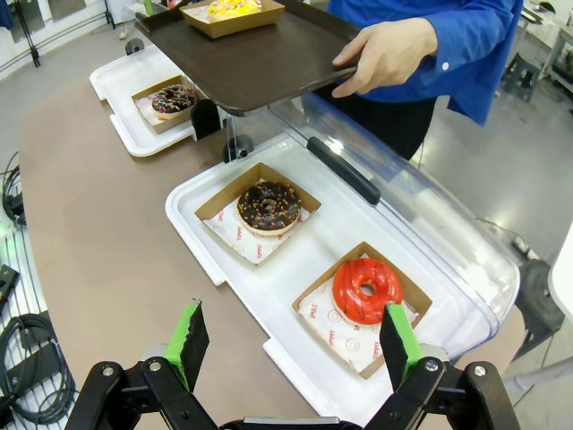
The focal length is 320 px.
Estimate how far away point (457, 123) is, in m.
2.116
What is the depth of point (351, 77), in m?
0.376
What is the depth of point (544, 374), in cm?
78.4
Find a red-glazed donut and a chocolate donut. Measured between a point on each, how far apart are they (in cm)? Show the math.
Red-glazed donut: at (363, 308), depth ~ 38.6 cm
Chocolate donut: at (269, 206), depth ~ 47.7 cm
Difference across the image ~ 17.8 cm
Depth difference = 47.7 - 38.6 = 9.1 cm
Total distance = sqrt(difference across the image**2 + depth difference**2) = sqrt(17.8**2 + 9.1**2) = 20.0 cm
